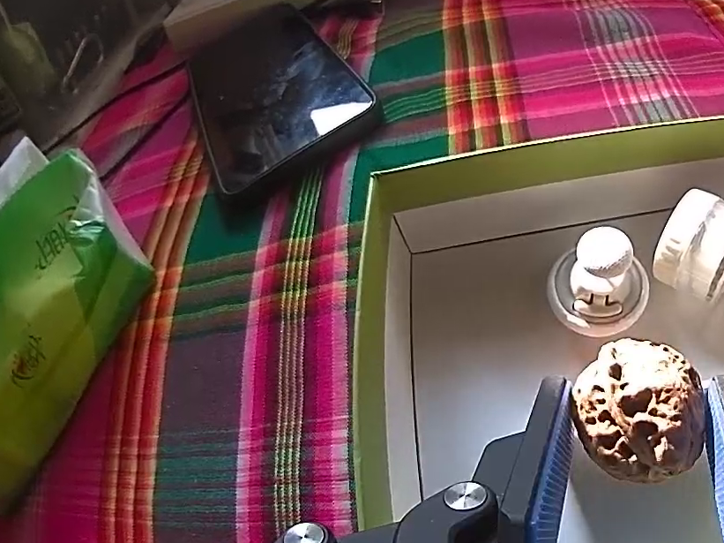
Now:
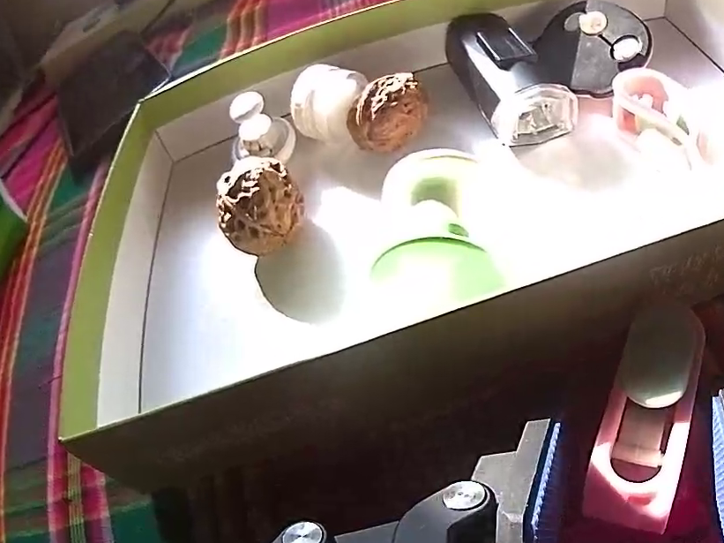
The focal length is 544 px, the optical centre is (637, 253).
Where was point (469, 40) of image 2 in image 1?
out of view
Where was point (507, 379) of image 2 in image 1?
out of view
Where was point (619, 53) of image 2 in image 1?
out of view
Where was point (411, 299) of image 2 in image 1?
out of view
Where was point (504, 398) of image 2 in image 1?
out of view
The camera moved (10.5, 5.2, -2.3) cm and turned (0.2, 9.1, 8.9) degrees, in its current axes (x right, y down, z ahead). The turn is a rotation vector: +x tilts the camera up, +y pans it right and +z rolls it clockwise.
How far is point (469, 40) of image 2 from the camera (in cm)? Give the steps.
Match in image 1: out of view, so can't triangulate
Depth ≈ 18.6 cm
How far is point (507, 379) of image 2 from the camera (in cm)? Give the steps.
Match in image 1: out of view, so can't triangulate
Depth ≈ 12.8 cm
